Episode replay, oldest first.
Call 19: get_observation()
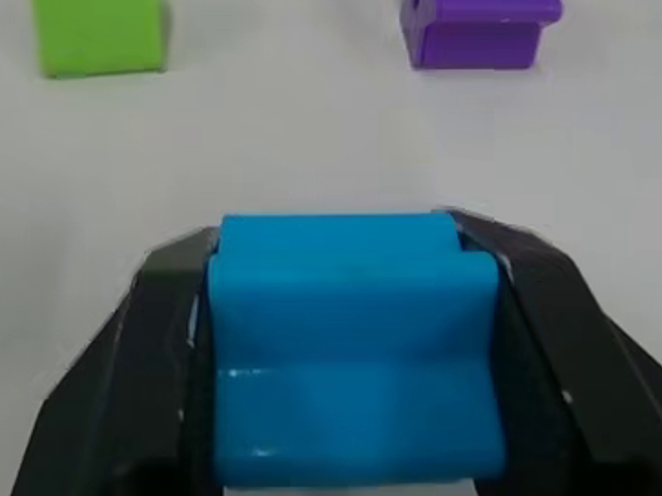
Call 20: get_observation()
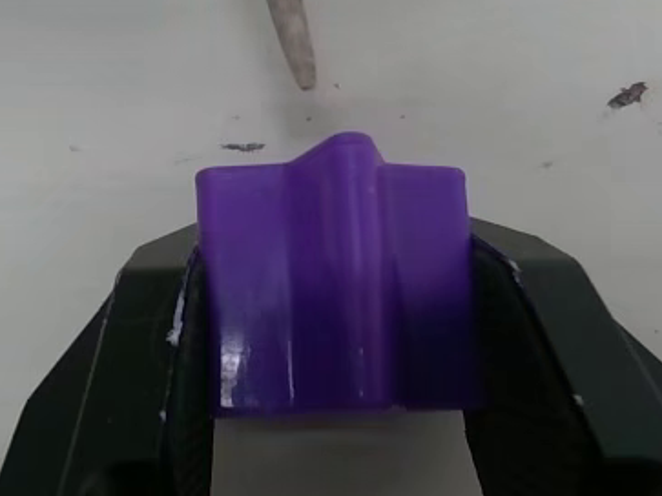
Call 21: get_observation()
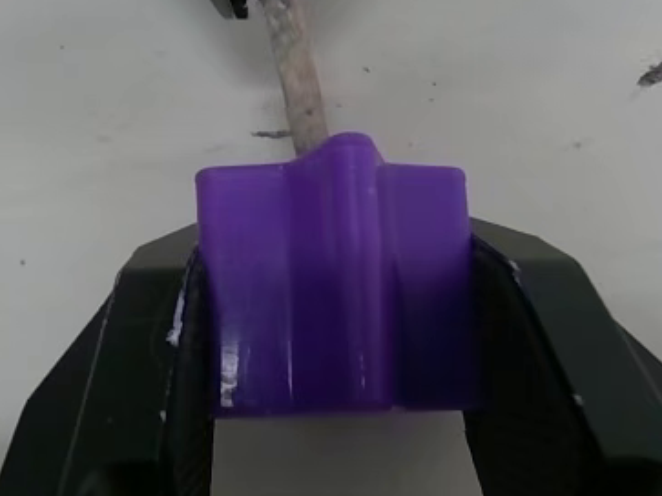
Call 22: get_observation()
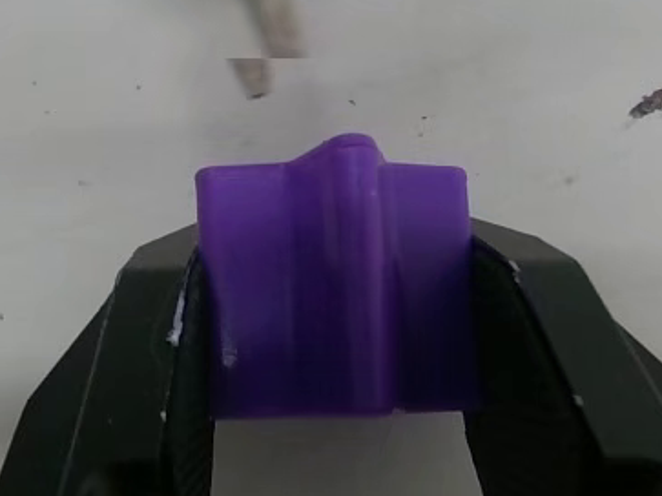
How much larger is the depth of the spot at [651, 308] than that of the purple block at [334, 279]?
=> 2.5 centimeters.
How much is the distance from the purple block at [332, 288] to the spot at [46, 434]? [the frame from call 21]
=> 3.3 centimeters.
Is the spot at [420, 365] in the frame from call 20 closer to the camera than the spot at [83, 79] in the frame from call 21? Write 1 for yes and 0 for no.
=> 1
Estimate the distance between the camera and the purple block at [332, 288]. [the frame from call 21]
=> 7.9 centimeters.
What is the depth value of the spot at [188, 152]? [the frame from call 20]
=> 10.5 centimeters.
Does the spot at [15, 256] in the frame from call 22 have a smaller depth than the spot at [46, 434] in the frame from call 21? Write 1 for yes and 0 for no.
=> 0
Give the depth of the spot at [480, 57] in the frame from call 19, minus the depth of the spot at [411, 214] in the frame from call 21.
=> 10.9 centimeters.
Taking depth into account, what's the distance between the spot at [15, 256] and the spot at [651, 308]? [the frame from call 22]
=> 9.0 centimeters.
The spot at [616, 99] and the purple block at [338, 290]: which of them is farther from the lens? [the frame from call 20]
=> The spot at [616, 99].
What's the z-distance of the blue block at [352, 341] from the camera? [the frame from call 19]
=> 7.5 centimeters.
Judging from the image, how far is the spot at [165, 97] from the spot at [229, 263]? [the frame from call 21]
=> 3.9 centimeters.
